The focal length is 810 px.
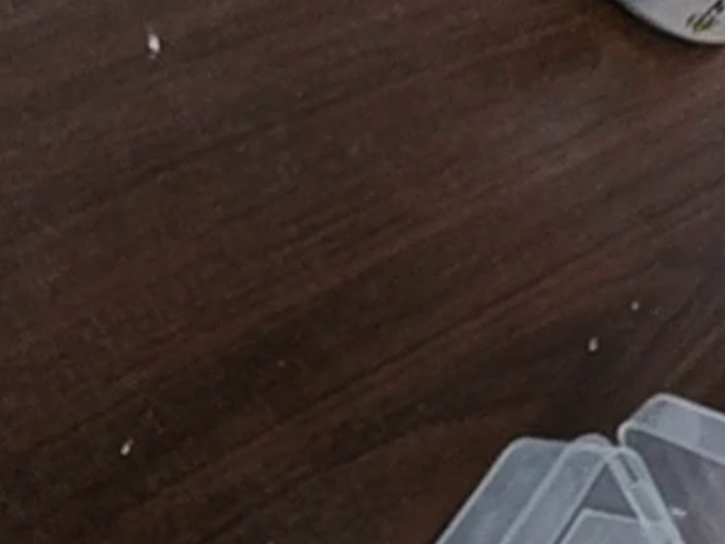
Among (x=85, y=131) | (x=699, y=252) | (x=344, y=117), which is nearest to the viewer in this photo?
(x=85, y=131)

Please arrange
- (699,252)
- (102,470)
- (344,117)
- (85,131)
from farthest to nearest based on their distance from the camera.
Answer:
(699,252), (344,117), (85,131), (102,470)

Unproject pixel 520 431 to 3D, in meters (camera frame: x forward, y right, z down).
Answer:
(0.207, 0.041, 0.042)

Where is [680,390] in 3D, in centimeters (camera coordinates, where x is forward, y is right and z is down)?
(22.8, 9.5, 3.5)

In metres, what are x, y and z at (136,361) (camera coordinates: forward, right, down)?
(0.186, -0.053, 0.020)

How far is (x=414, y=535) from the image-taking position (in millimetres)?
188

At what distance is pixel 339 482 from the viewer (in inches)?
7.42

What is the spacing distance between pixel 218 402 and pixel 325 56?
0.356ft

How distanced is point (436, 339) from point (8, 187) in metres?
0.117

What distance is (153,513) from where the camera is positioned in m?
0.173

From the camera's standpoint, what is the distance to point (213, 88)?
222mm

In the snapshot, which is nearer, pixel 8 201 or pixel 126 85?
pixel 8 201

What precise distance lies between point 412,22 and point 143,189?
104mm

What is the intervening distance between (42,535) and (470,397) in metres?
0.111

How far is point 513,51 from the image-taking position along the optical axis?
0.262 metres

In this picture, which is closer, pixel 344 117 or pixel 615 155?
pixel 344 117

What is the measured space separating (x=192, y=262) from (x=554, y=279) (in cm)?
10.2

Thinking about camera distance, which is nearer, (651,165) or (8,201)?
(8,201)

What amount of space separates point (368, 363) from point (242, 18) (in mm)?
110

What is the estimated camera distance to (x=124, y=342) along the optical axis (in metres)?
0.187

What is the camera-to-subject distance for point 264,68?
229 mm

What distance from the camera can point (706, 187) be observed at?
10.46 inches

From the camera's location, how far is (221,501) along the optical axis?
0.586 ft
